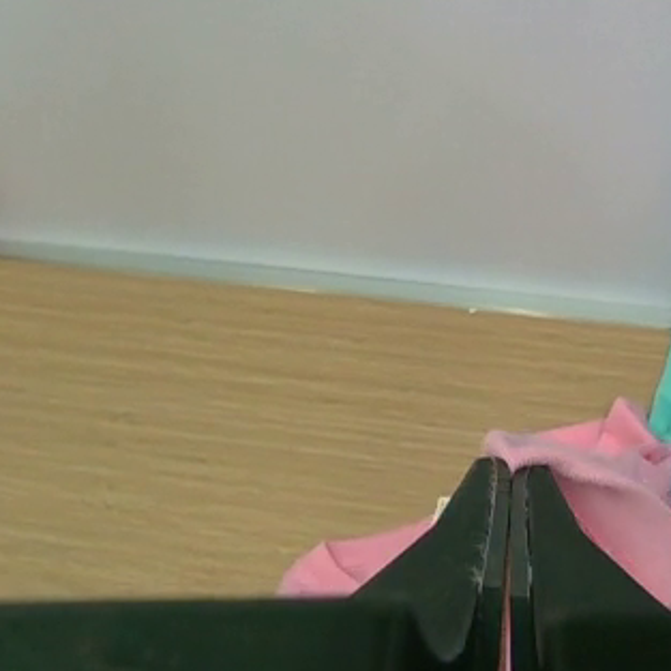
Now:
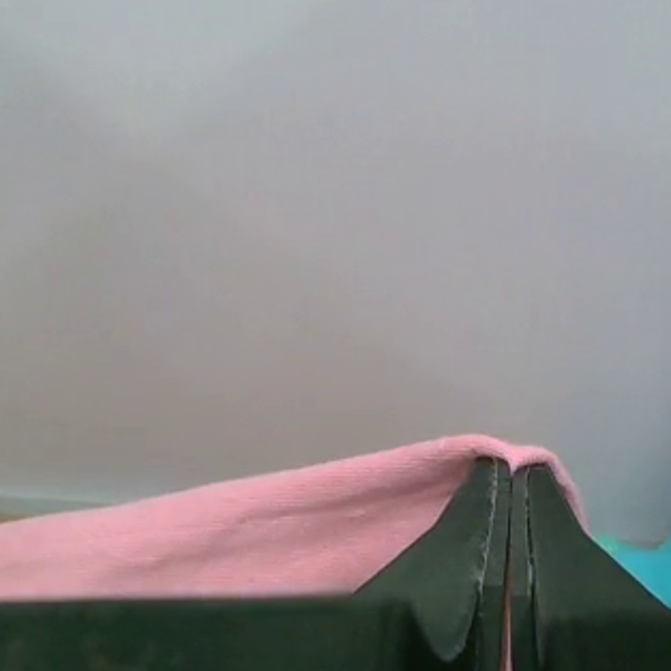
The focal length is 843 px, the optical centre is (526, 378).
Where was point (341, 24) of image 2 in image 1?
out of view
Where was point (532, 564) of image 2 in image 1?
on the gripper
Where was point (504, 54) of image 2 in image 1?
out of view
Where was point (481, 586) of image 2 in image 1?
on the gripper
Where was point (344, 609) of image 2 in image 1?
on the gripper
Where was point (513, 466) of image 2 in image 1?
on the gripper
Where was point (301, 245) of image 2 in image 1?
out of view
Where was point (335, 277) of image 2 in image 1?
out of view
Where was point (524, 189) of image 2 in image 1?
out of view
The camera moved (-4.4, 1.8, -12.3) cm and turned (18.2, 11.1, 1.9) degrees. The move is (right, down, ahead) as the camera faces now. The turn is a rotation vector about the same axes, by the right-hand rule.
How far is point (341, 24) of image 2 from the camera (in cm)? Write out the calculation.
Same point in image 1: out of view, so can't triangulate
Depth ≈ 61.5 cm
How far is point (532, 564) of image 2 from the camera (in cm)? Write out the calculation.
Same point in image 1: it moves with the camera, so can't triangulate
Depth ≈ 9.5 cm
